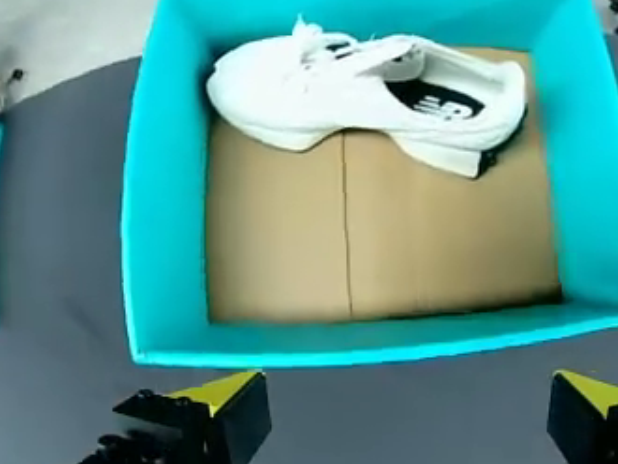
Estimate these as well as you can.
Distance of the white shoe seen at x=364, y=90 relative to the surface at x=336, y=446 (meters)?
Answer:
roughly 0.330 metres
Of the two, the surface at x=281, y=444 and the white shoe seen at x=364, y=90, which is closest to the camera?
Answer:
the white shoe seen at x=364, y=90
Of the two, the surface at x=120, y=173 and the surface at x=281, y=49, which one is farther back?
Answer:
the surface at x=120, y=173
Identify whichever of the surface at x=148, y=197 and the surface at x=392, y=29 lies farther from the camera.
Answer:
the surface at x=392, y=29
